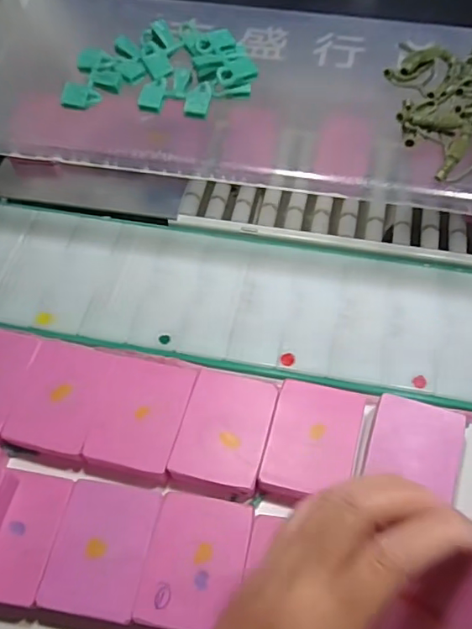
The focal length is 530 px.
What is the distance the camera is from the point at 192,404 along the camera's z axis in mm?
358

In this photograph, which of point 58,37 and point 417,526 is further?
point 58,37

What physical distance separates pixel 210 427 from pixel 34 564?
5.30 inches

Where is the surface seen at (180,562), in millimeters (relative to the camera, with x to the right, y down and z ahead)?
(-32, 151, 299)

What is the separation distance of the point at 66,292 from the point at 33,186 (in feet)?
0.447

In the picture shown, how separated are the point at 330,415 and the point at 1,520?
21.7cm

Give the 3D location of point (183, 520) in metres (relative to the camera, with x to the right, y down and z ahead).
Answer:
(-0.032, 0.131, 0.315)

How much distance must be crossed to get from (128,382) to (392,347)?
19.3cm

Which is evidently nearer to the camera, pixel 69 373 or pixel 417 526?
pixel 417 526

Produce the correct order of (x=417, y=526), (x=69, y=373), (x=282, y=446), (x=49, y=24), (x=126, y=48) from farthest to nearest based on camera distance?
(x=49, y=24) → (x=126, y=48) → (x=69, y=373) → (x=282, y=446) → (x=417, y=526)

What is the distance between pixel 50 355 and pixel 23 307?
0.061 metres

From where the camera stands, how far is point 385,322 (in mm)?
397

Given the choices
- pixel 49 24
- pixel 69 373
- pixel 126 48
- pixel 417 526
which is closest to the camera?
pixel 417 526

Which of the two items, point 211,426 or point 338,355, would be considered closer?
point 211,426

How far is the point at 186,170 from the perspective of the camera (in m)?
0.378

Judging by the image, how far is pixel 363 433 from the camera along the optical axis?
1.110ft

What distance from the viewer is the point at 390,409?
34.4 centimetres

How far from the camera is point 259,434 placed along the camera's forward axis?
342mm

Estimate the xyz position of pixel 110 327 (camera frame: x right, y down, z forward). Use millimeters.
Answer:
(-94, 17, 409)

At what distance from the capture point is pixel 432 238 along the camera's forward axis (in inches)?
17.93

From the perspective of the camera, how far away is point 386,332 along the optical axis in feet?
1.289

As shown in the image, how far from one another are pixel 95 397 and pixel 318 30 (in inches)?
12.76

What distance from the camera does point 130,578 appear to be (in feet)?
0.973
